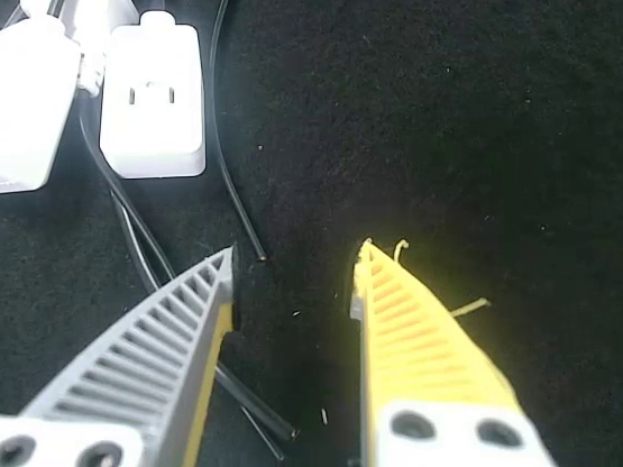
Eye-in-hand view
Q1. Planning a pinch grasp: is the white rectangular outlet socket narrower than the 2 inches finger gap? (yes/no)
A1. yes

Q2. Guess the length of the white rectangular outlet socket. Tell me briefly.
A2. My estimate is 2.3 inches.

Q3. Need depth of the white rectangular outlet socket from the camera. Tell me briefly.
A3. Maybe 6.3 inches.

